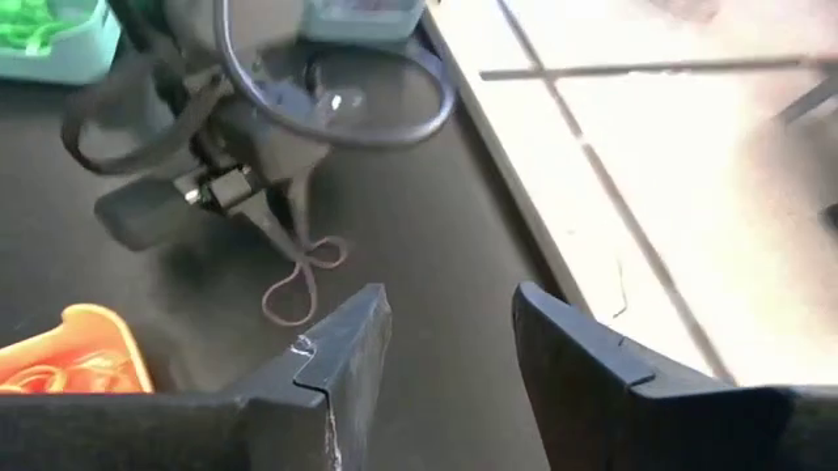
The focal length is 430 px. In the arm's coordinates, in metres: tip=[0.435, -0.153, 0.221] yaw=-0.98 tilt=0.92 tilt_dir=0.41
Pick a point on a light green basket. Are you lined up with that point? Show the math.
Light green basket: at (73, 64)
Spot straight below the gripper: (358, 422)
Gap right in the picture ≈ -0.259 m
Gap up in the picture ≈ 0.256 m
Picture right, in the arm's axes = (cos(yaw), sin(yaw)) = (cos(-0.98), sin(-0.98)) = (0.557, -0.830)
Picture up, in the arm's axes = (-sin(yaw), cos(yaw)) = (0.830, 0.557)
Move = gap right × picture right + gap up × picture up = -0.259 × (0.557, -0.830) + 0.256 × (0.830, 0.557) = (0.068, 0.358) m
Goal = tip + move = (0.435, -0.153) + (0.068, 0.358) = (0.503, 0.205) m
Length of the move = √(0.068² + 0.358²) = 0.364 m
Lined up (within 0.02 m)? 0.364 ≥ 0.02, so no
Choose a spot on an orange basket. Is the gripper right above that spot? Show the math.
Orange basket: at (80, 359)
Spot straight below the gripper: (358, 422)
Gap right in the picture ≈ -0.177 m
Gap up in the picture ≈ 0.026 m
Picture right, in the arm's axes = (cos(yaw), sin(yaw)) = (cos(-0.98), sin(-0.98)) = (0.557, -0.830)
Picture up, in the arm's axes = (-sin(yaw), cos(yaw)) = (0.830, 0.557)
Move = gap right × picture right + gap up × picture up = -0.177 × (0.557, -0.830) + 0.026 × (0.830, 0.557) = (-0.077, 0.161) m
Goal = tip + move = (0.435, -0.153) + (-0.077, 0.161) = (0.358, 0.008) m
Length of the move = √((-0.077)² + 0.161²) = 0.178 m
Lined up (within 0.02 m)? 0.178 ≥ 0.02, so no
